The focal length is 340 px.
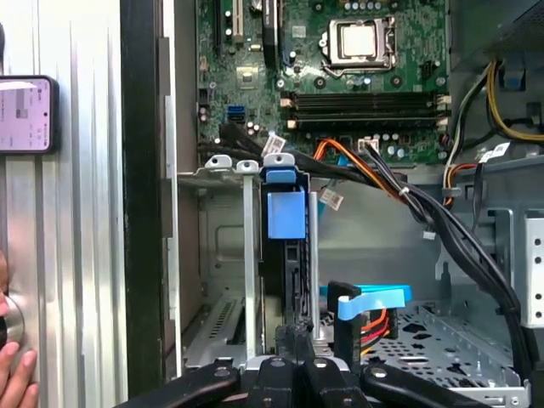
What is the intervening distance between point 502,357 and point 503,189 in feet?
0.40

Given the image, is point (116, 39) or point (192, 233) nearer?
point (192, 233)

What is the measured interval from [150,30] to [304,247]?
0.14 m

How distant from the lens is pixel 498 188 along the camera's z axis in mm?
258

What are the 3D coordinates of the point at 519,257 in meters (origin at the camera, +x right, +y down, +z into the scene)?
(0.142, 0.028, 0.191)

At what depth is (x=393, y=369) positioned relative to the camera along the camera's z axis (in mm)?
109

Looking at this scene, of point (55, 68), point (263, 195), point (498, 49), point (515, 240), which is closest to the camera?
point (263, 195)

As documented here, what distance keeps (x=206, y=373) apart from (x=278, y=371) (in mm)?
23

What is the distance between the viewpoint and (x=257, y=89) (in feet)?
1.09

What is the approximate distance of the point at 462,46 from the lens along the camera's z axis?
0.32 meters

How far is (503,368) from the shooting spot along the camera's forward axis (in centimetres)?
20.8

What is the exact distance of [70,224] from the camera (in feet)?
1.16

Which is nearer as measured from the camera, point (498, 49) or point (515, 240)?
point (515, 240)

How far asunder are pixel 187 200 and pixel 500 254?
30.3 cm

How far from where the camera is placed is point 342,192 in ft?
1.14

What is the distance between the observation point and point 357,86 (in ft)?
1.08

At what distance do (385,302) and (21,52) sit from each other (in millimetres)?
426

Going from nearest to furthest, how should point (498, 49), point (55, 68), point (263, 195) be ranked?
point (263, 195) → point (498, 49) → point (55, 68)

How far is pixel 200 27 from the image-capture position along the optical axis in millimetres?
333

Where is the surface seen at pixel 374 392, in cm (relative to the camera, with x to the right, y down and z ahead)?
(3.2, 5.7, 10.3)

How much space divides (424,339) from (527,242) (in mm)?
126

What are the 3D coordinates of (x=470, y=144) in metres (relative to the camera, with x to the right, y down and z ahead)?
(0.200, -0.064, 0.336)
